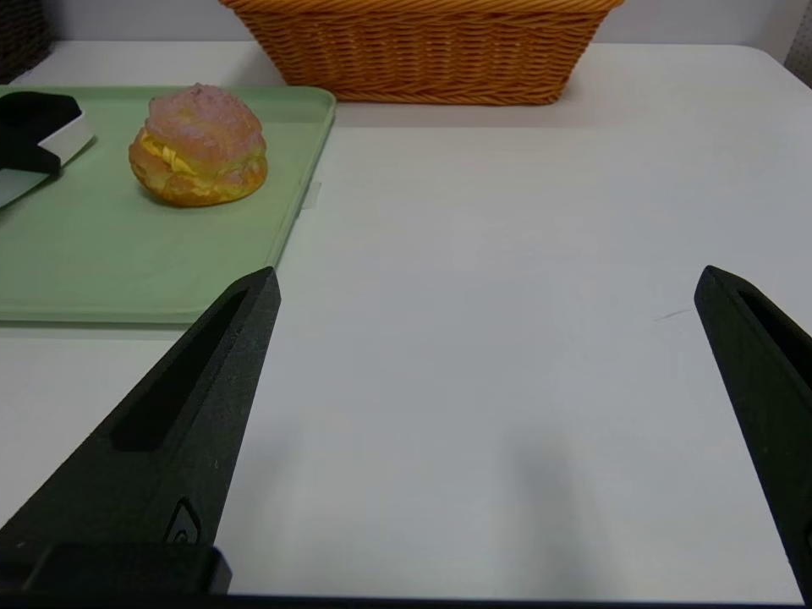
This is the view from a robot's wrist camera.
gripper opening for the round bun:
7.8 cm
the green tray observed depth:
30.2 cm
